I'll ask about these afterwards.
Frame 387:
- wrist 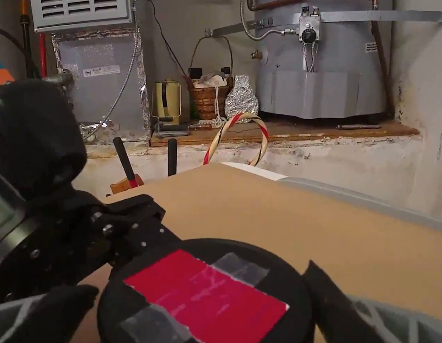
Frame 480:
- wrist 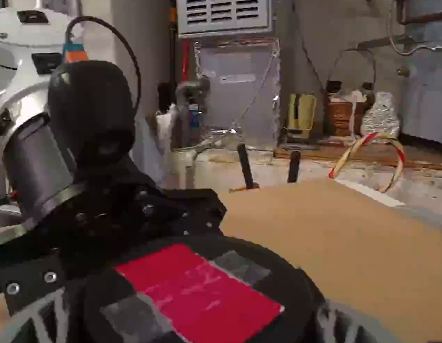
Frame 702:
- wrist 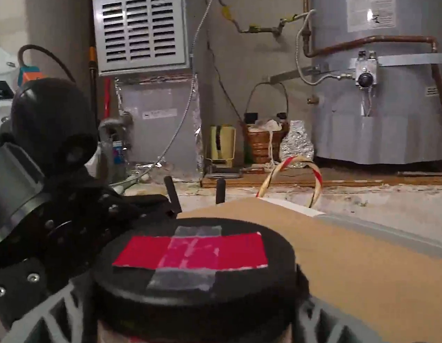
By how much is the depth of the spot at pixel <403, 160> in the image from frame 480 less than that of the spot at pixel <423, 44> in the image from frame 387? 0.27 meters
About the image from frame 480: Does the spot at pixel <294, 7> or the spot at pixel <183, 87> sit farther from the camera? the spot at pixel <294, 7>
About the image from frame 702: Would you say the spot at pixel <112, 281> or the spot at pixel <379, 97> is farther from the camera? the spot at pixel <379, 97>
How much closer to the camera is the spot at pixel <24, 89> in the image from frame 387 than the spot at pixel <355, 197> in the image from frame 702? 1.15 meters
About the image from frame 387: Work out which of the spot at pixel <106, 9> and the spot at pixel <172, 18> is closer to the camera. the spot at pixel <106, 9>
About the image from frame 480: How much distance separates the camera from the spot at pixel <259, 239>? 0.30 meters
